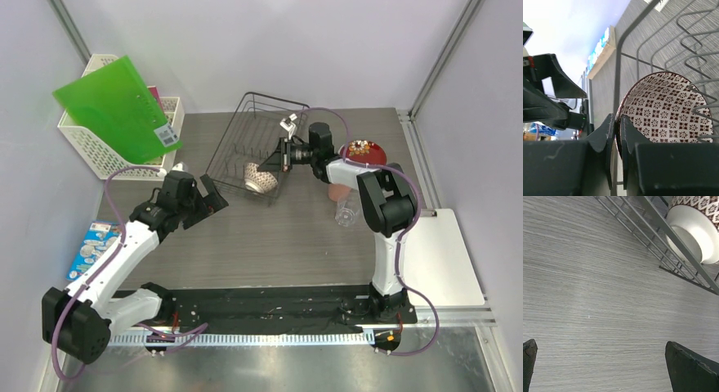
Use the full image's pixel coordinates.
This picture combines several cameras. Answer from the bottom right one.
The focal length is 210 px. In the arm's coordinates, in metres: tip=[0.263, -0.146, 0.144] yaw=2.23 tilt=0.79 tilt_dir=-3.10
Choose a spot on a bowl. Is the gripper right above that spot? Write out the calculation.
Bowl: pixel (705, 220)
Spot straight below the gripper: (548, 309)
Error right in the picture ≈ 0.109 m
Error up in the picture ≈ 0.092 m
Picture right, in the arm's axes = (cos(yaw), sin(yaw)) = (cos(2.23), sin(2.23)) = (-0.612, 0.790)
Picture up, in the arm's axes = (-sin(yaw), cos(yaw)) = (-0.790, -0.612)
Move = error right × picture right + error up × picture up = 0.109 × (-0.612, 0.790) + 0.092 × (-0.790, -0.612) = (-0.139, 0.030) m
Target = tip + move = (0.263, -0.146) + (-0.139, 0.030) = (0.124, -0.116) m
Length of the move = √((-0.139)² + 0.030²) = 0.142 m
Lined up (within 0.02 m)? 0.142 ≥ 0.02, so no
